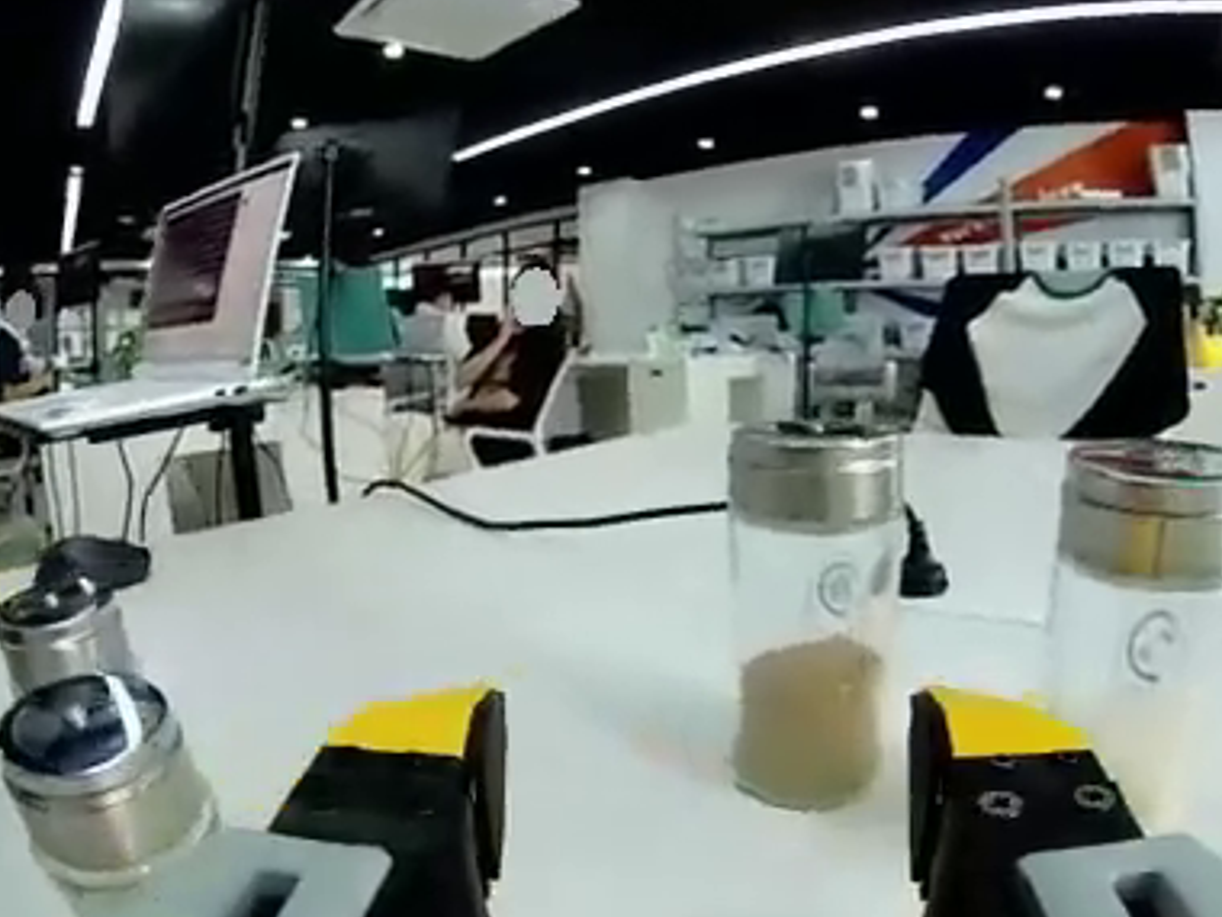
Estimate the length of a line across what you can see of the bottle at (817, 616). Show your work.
Real size ≈ 4.8 cm
Endpoints: (734, 616), (895, 616)
Size in the image = 895 - 734 = 161 px
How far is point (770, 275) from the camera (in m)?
5.46
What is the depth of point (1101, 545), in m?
0.13
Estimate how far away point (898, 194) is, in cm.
510.3
